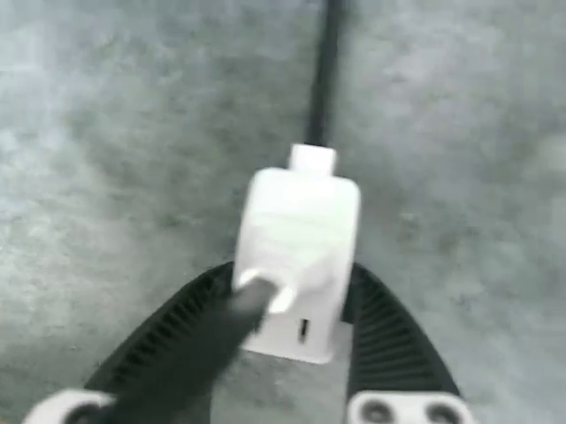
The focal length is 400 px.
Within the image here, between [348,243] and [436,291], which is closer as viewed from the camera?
[348,243]

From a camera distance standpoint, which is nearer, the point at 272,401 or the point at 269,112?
the point at 269,112

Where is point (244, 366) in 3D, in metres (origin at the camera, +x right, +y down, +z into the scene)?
(-0.016, 0.053, 0.138)

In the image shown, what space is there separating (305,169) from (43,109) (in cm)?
8.1

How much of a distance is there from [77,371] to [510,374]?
0.149m

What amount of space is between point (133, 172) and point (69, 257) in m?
0.037

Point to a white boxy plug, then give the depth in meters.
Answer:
(301, 238), 0.099 meters

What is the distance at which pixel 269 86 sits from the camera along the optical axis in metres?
0.114

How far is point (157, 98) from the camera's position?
0.117m

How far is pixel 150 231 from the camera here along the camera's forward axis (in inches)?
5.00

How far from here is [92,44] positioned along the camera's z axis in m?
0.114

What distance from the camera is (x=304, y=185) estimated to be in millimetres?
104

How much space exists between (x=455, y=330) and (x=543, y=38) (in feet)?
0.293

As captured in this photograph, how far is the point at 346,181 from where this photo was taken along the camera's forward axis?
103mm

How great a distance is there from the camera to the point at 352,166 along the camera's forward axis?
0.387 ft

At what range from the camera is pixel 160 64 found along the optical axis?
0.115 meters

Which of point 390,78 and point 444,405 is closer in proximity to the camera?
point 444,405

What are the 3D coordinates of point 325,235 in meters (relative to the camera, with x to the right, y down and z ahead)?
(0.008, 0.006, 0.099)
